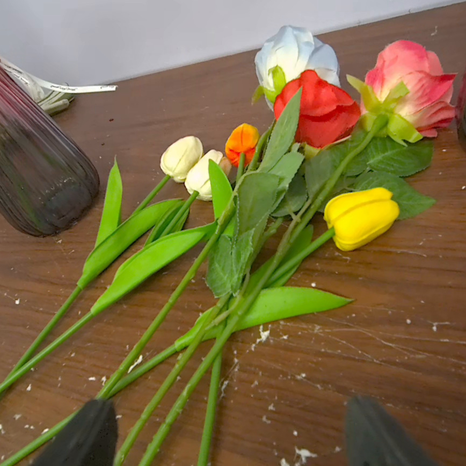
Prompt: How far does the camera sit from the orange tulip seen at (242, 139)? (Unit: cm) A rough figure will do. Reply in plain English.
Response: In camera coordinates, the orange tulip seen at (242, 139) has a depth of 33 cm.

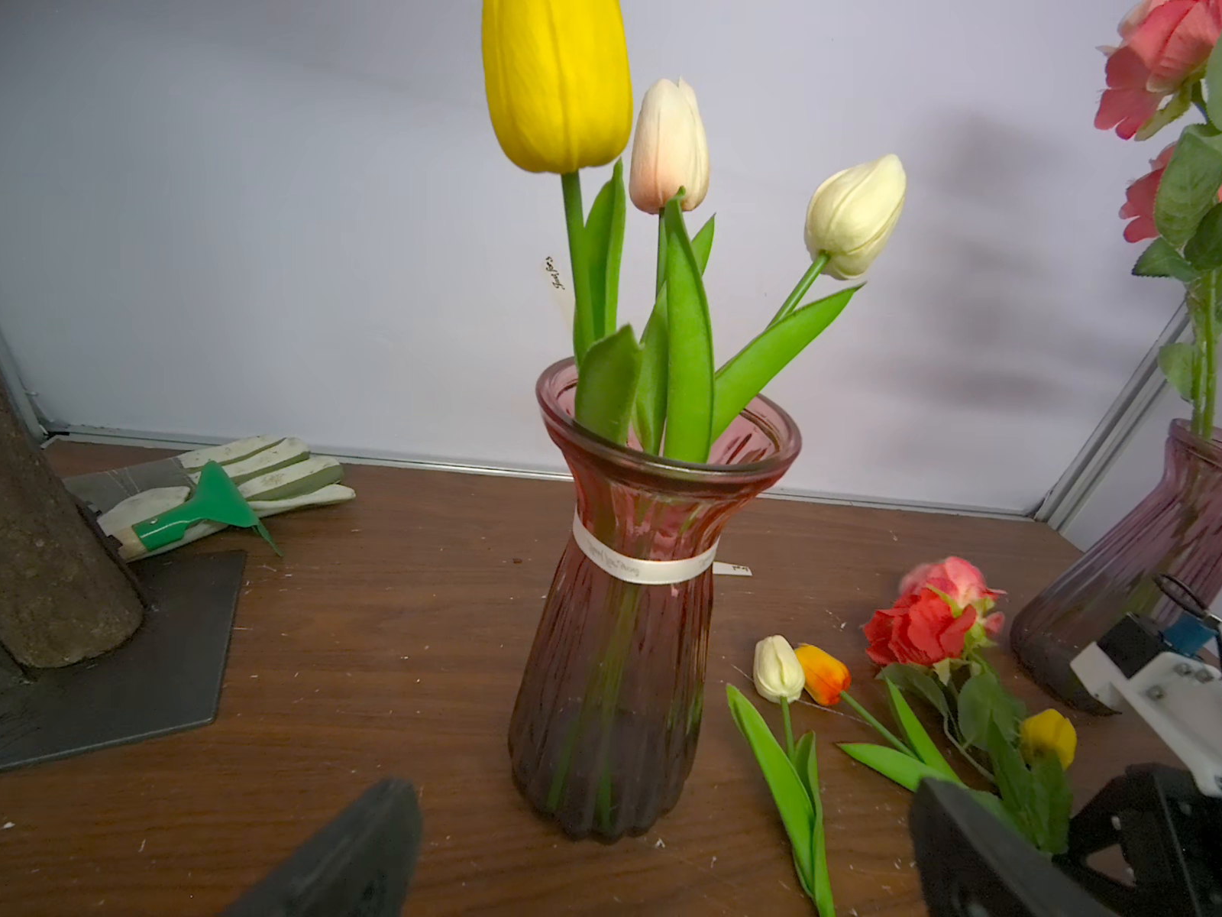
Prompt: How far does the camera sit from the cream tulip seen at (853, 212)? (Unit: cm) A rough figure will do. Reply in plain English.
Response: In camera coordinates, the cream tulip seen at (853, 212) has a depth of 20 cm.

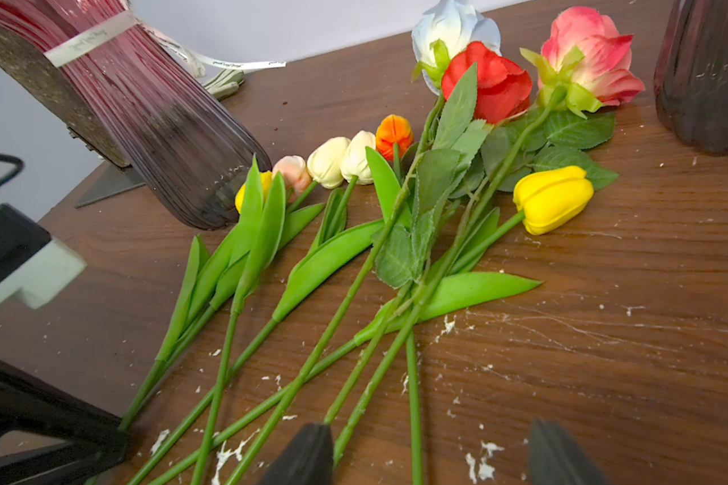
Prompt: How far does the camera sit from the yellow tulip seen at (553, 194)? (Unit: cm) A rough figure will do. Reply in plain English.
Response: In camera coordinates, the yellow tulip seen at (553, 194) has a depth of 22 cm.

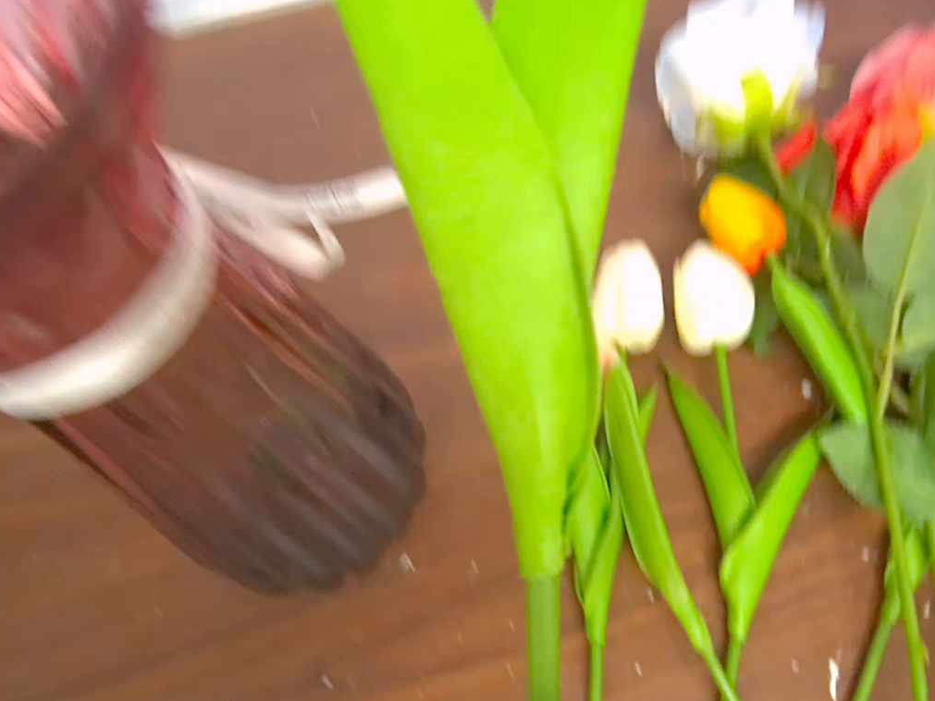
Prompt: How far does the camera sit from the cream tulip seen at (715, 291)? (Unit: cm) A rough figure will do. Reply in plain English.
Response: In camera coordinates, the cream tulip seen at (715, 291) has a depth of 30 cm.

